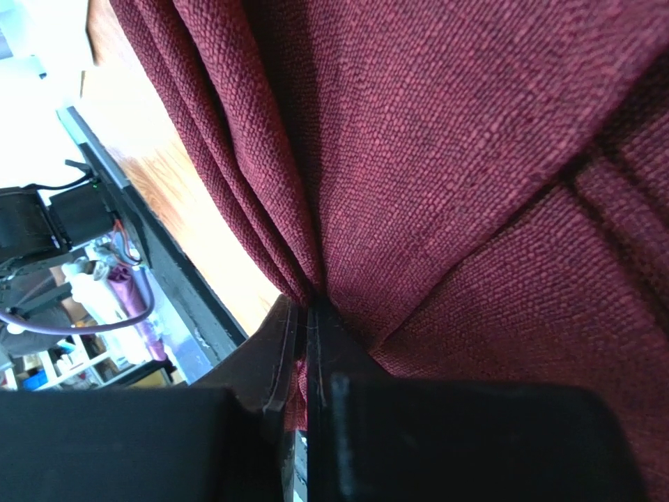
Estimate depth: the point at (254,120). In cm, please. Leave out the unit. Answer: 10.2
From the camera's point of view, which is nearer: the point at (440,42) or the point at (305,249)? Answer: point at (440,42)
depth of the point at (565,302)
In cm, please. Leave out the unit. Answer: 7.5
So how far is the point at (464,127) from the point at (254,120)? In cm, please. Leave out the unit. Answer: 5.0
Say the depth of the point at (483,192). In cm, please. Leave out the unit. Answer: 7.5
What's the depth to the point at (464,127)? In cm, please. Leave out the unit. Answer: 7.3
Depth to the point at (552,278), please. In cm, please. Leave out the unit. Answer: 7.5
